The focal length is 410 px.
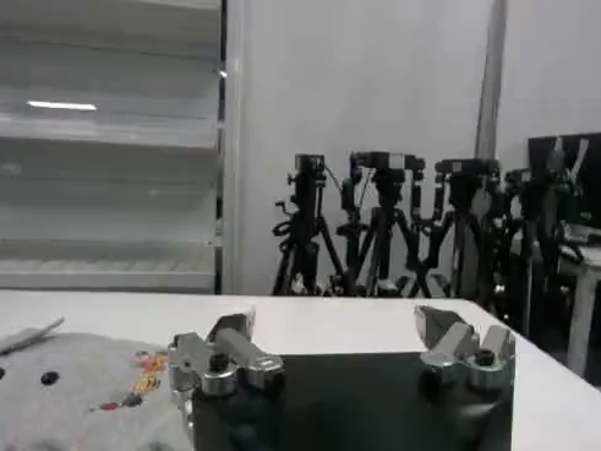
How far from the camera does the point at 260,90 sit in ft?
5.310

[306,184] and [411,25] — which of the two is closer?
[306,184]

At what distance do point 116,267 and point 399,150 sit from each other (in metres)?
1.203

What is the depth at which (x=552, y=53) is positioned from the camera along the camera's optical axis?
5.825ft

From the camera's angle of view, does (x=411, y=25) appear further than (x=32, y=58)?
Yes

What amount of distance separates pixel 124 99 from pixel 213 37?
380mm

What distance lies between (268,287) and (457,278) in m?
0.748

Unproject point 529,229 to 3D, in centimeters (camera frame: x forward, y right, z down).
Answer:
(133.4, 78.6, 1.5)

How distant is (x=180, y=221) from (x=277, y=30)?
32.76 inches

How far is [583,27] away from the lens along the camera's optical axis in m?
1.774

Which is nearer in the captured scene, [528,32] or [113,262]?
[113,262]

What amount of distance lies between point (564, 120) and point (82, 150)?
79.46 inches

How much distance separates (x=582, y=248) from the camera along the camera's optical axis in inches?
56.42

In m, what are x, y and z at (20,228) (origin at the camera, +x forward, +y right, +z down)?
(1.394, -0.921, 0.011)

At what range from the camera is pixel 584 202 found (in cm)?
146.7

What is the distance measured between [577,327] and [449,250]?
1.591ft

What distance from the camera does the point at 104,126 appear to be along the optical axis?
3.475 feet

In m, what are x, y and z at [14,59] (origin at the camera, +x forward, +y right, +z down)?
(1.368, -0.916, -0.531)

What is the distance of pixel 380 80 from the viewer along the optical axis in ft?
5.593

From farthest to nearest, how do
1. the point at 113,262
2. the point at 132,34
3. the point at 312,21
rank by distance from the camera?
1. the point at 312,21
2. the point at 132,34
3. the point at 113,262

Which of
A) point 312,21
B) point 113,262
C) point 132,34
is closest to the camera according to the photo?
point 113,262

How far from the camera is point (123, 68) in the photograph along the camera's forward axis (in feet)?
4.610

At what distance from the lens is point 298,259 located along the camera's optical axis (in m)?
1.143
